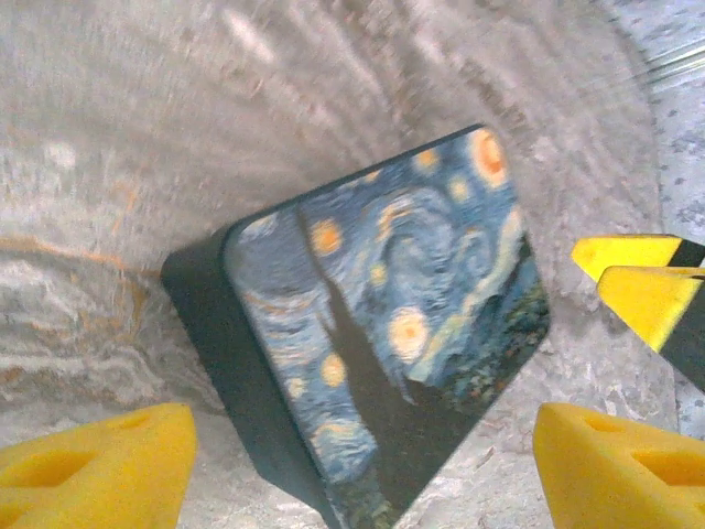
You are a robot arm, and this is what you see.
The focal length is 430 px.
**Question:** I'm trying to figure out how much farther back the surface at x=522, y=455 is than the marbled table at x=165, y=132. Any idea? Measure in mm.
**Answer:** ~159 mm.

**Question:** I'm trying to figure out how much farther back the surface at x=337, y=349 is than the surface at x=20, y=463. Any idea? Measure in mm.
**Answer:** ~89 mm.

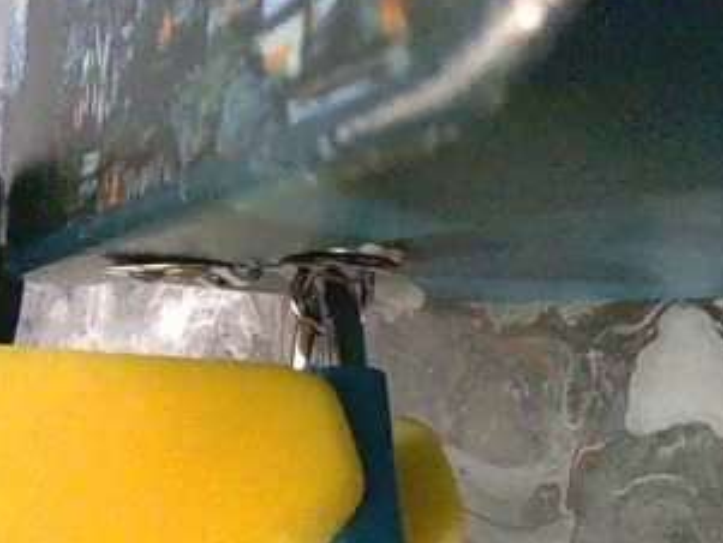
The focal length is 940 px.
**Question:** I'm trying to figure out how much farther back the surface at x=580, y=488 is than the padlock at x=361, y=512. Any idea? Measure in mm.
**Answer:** ~48 mm.

